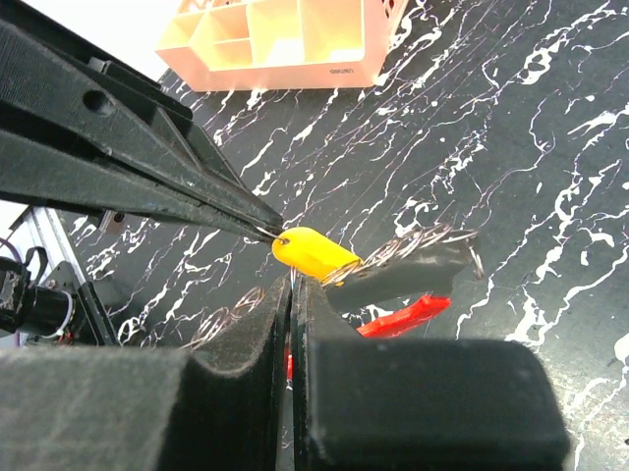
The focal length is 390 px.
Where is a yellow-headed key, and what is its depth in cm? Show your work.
Location: (313, 252)
Endpoints: (278, 236), (346, 270)
Span in the image = sqrt((346 - 278)^2 + (270 - 236)^2) = 76 px
Real span: about 3.2 cm
Depth = focal length * real span / span in the image = 390 * 3.2 / 76 = 16.4 cm
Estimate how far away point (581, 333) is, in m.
0.27
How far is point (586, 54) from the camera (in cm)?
35.1
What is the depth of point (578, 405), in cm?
25.5
